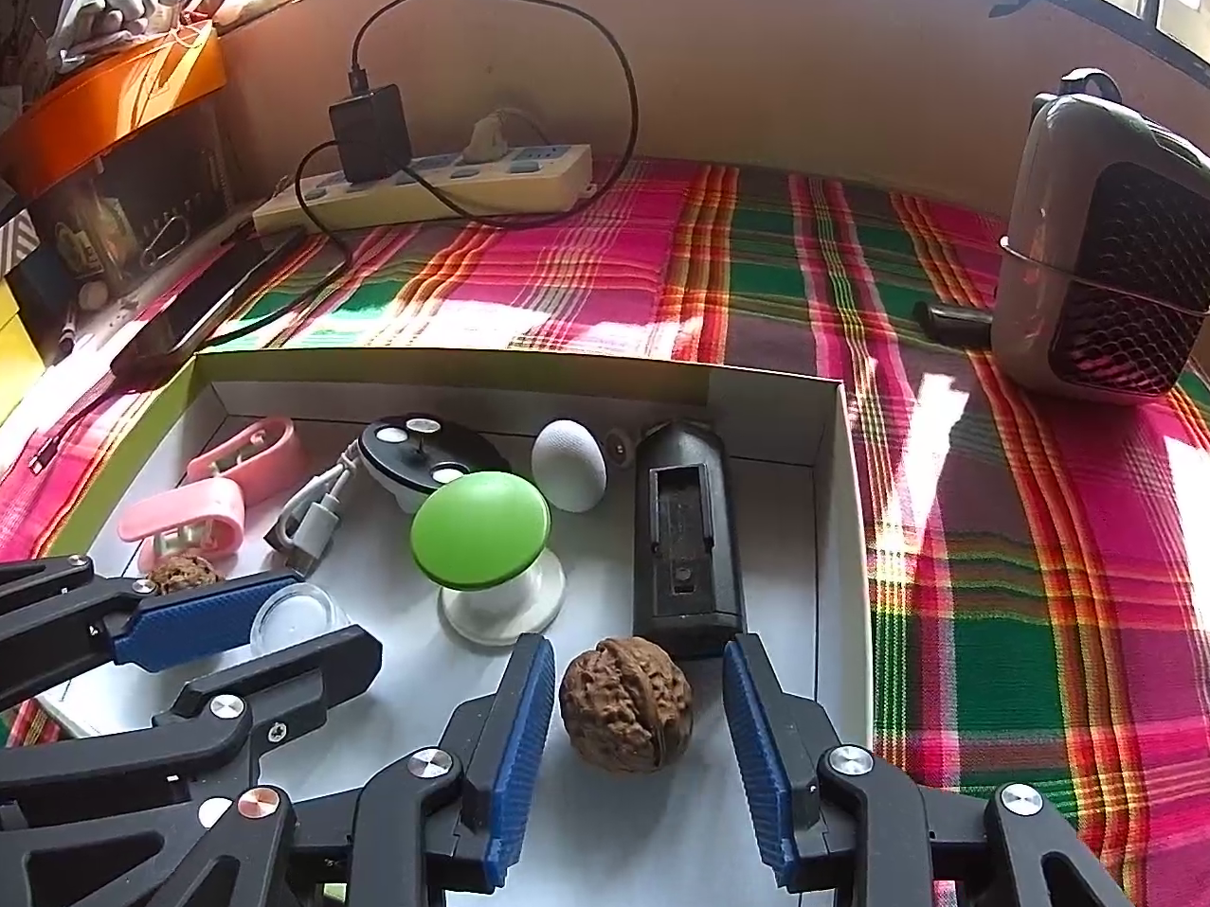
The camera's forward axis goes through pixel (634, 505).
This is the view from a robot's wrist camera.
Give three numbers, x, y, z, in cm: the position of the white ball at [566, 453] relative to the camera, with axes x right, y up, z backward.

-1.8, 1.4, -15.4

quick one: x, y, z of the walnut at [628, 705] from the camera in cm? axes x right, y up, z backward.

-0.1, -4.0, -11.0

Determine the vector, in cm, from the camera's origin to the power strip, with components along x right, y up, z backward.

-4.9, 19.5, -30.4

